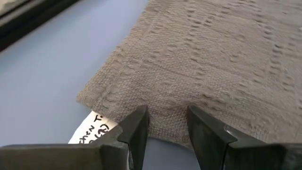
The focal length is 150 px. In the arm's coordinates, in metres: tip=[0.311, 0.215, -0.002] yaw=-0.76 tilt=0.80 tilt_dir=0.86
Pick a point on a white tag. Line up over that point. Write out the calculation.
White tag: at (93, 129)
Where the gripper would land: (166, 114)
Error right in the picture ~ -0.052 m
Error up in the picture ~ -0.011 m
Picture right, in the arm's axes = (cos(yaw), sin(yaw)) = (cos(-0.76), sin(-0.76)) = (0.725, -0.689)
Picture up, in the arm's axes = (-sin(yaw), cos(yaw)) = (0.689, 0.725)
Move = error right * picture right + error up * picture up = -0.052 * (0.725, -0.689) + (-0.011) * (0.689, 0.725) = (-0.045, 0.028) m
Target = tip + move = (0.311, 0.215) + (-0.045, 0.028) = (0.266, 0.243) m
Distance to move = sqrt((-0.045)**2 + 0.028**2) = 0.053 m
Already lined up (within 0.02 m)? 0.053 >= 0.02, so no
